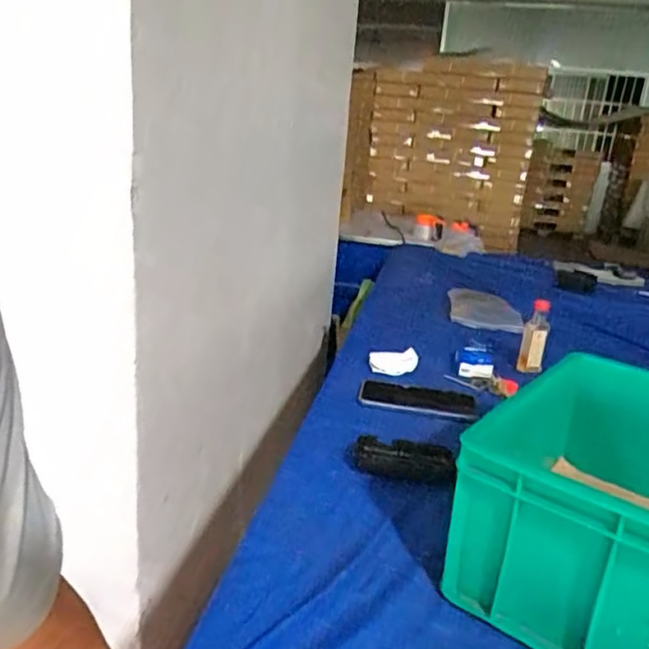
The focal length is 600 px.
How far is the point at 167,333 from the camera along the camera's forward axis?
3.093ft

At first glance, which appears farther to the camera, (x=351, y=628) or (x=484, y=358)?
(x=484, y=358)

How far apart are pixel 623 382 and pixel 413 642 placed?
1.127ft

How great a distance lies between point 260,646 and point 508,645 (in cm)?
18.6

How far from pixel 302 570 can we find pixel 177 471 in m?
0.626

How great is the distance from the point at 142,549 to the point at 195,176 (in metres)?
0.613

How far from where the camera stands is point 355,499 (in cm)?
61.0

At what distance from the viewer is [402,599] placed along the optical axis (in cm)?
48.3

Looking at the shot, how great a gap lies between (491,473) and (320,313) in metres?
1.292

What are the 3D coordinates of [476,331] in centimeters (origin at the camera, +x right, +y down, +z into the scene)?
(30.9, 1.4, 121.7)

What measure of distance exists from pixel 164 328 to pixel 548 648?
2.267 ft

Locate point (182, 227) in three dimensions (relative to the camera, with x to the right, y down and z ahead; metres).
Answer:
(-0.207, -0.142, 0.869)

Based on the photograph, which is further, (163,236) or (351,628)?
(163,236)

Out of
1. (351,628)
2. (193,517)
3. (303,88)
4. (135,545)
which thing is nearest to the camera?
(351,628)

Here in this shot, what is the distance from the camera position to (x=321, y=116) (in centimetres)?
134.9

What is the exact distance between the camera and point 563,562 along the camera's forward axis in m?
0.422

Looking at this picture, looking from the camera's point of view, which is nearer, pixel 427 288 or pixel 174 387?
pixel 174 387

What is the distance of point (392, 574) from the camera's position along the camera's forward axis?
1.664 feet

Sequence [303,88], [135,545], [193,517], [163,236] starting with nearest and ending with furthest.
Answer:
[163,236] < [135,545] < [193,517] < [303,88]

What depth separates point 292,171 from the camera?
1.369 meters

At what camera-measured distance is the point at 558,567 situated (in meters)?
0.426

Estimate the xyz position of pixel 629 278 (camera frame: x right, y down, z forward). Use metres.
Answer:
(0.864, -0.129, 1.688)

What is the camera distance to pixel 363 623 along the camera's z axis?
0.453m
